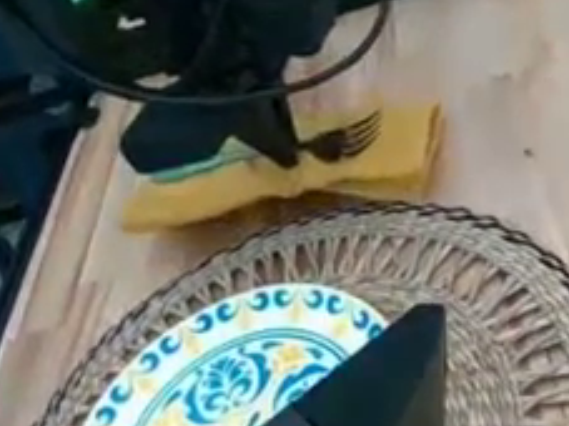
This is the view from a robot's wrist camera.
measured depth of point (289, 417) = 7cm
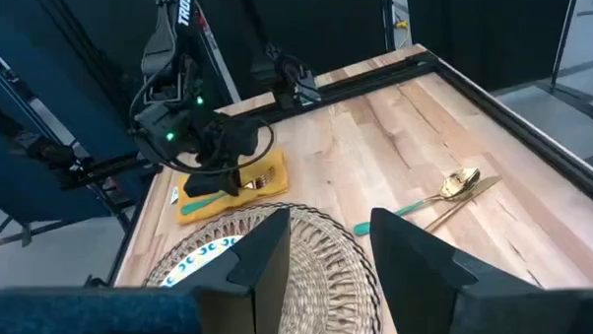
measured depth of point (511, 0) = 148cm
